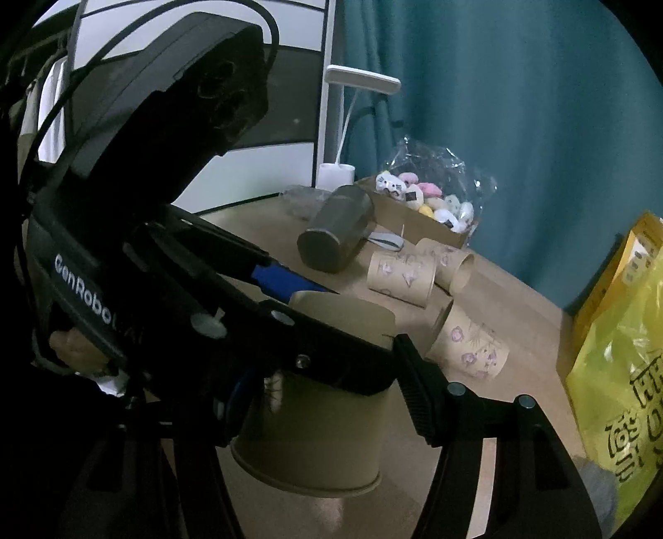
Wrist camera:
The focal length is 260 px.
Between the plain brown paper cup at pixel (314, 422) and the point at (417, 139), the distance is 56.3 cm.
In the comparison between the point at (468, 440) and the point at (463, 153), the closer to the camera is the point at (468, 440).
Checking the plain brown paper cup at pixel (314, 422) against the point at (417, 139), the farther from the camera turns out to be the point at (417, 139).
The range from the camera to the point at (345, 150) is 62.4 cm.
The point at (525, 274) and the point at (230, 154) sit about 66.6 cm from each other.
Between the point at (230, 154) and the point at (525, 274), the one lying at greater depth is the point at (230, 154).
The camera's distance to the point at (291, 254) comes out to 40.6 cm.
